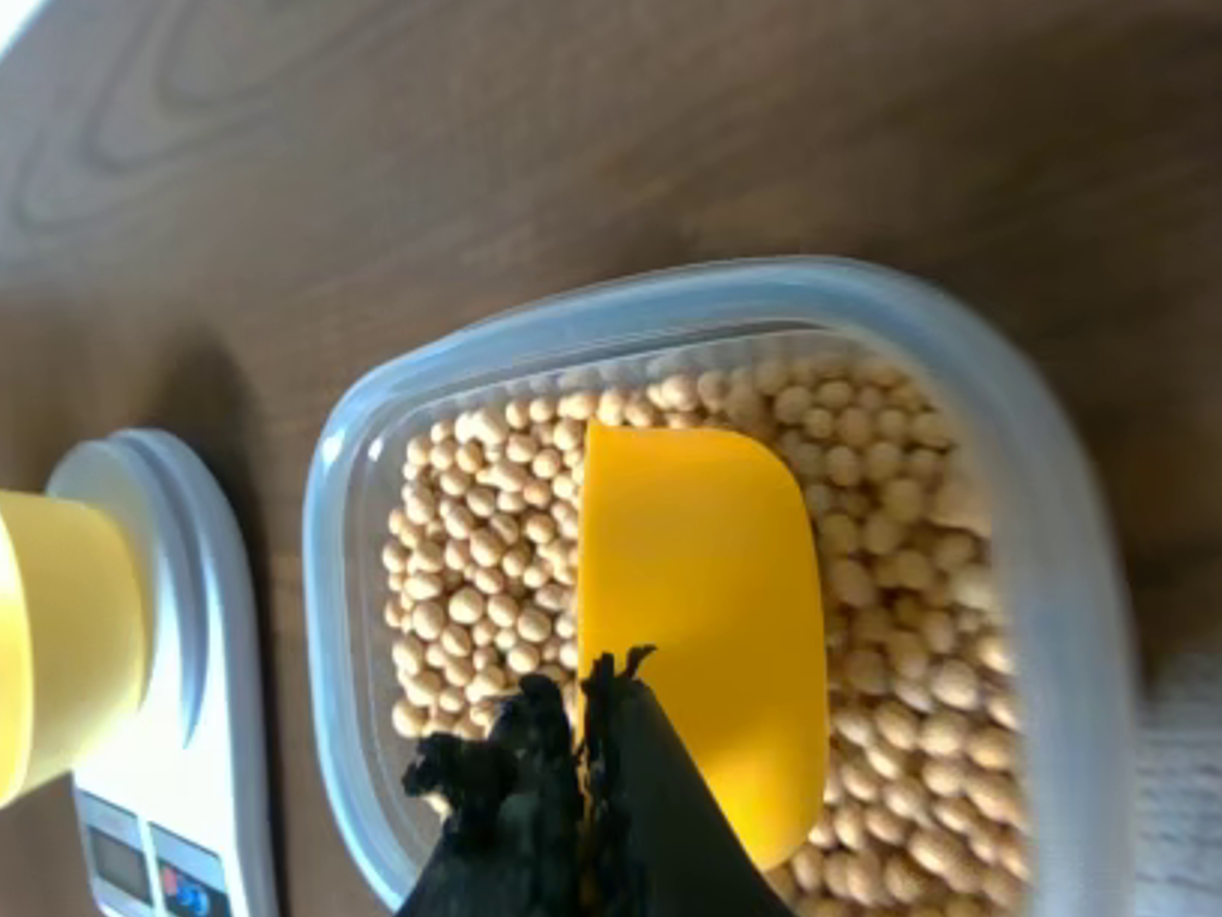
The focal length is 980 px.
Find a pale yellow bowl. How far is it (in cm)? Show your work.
Location: (37, 588)
Edge pixels: (32, 494), (48, 781)
Span in the image = sqrt((48 - 32)^2 + (781 - 494)^2) = 287 px
Physical span: about 10.2 cm
Depth = focal length * physical span / span in the image = 980 * 10.2 / 287 = 34.8 cm
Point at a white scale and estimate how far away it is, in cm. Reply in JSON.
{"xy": [172, 780], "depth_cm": 38.3}
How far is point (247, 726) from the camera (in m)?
0.363
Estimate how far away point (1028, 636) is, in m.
0.115
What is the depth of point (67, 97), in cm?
51.4
